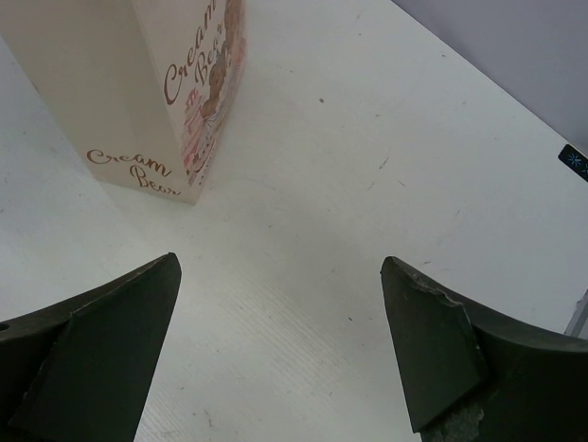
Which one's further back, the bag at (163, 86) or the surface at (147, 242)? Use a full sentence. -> As for the bag at (163, 86) and the surface at (147, 242), the farther away is the surface at (147, 242).
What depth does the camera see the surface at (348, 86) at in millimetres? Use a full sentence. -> In this image, the depth of the surface at (348, 86) is roughly 483 mm.
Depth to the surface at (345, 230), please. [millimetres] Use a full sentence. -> From the viewpoint of this photo, the surface at (345, 230) is 413 mm away.
